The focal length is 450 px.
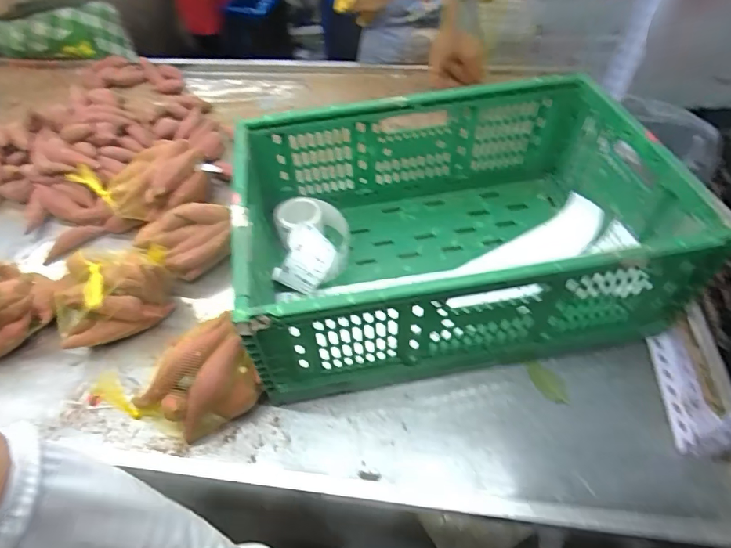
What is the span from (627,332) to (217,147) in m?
0.829

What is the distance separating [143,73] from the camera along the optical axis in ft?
3.741

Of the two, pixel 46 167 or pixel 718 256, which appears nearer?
pixel 718 256

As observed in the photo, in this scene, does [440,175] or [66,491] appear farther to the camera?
[440,175]

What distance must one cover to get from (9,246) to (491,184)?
91.8cm

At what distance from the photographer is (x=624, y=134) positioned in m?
0.637

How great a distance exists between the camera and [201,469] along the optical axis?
551 millimetres

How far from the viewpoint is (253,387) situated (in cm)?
56.6

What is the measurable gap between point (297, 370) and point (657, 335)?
510 mm

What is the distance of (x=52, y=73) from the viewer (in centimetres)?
124.4

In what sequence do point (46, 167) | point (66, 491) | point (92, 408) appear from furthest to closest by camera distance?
point (46, 167), point (92, 408), point (66, 491)

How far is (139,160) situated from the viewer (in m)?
0.845

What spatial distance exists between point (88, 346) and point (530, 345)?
63.9 centimetres

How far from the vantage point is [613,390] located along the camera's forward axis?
2.025 feet

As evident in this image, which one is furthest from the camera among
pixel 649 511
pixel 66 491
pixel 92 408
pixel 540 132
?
pixel 540 132

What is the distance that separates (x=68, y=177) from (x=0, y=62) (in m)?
0.720

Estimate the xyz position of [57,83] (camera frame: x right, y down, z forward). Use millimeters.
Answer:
(-887, -549, 1255)

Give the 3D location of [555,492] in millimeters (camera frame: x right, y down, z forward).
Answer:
(224, 258, 533)

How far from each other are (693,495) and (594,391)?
0.486 ft

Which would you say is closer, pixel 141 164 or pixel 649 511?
pixel 649 511

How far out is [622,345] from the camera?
0.647 meters

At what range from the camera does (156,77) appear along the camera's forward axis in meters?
1.135

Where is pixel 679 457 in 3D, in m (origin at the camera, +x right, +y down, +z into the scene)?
(0.386, 0.226, 0.560)
